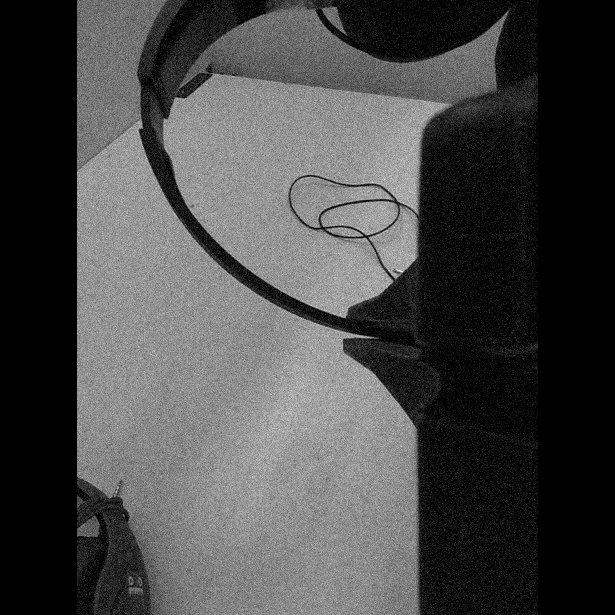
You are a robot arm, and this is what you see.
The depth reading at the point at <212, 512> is 12 inches.
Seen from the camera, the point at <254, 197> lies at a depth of 21 inches.
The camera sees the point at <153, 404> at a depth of 14 inches.
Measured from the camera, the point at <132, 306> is 17 inches away.
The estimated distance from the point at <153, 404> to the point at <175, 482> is 3 inches.
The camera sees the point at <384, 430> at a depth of 13 inches.
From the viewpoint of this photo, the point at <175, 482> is 12 inches away.
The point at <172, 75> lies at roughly 5 inches from the camera.
